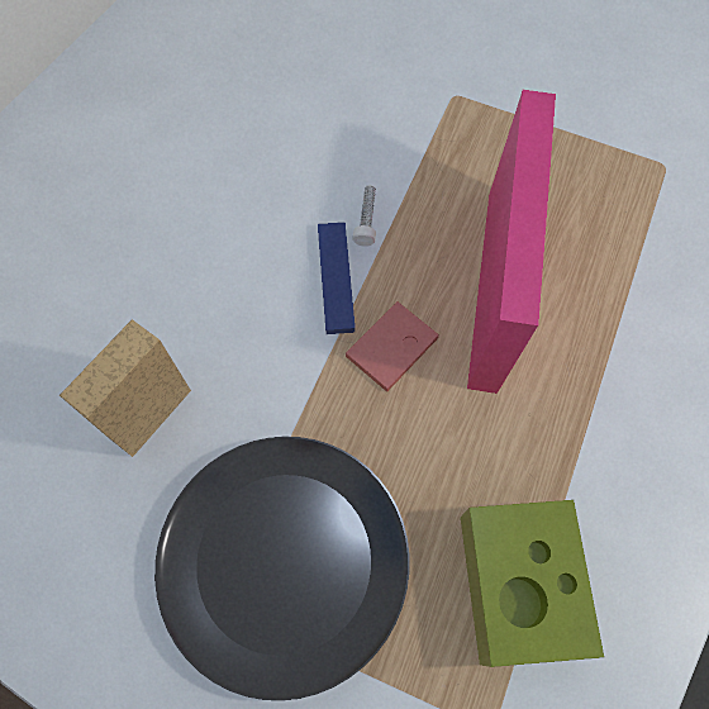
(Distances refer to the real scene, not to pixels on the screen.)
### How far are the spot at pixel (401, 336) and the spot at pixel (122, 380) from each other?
261mm.

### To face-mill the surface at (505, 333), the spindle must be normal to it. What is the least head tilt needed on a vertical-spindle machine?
90°.

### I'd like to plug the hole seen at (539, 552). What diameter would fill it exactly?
18mm.

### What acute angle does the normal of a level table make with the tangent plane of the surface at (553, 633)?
90°.

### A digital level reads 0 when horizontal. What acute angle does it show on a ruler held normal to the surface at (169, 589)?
65°.

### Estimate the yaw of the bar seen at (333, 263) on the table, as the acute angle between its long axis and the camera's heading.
6°.

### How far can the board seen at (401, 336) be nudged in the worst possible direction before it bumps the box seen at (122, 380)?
147mm.

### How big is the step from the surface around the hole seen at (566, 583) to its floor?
11mm.

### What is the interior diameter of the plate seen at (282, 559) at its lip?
207mm.

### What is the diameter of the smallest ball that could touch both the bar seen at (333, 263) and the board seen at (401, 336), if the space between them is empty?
10mm.

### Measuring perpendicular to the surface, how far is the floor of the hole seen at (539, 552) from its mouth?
13mm.

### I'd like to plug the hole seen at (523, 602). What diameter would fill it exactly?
37mm.

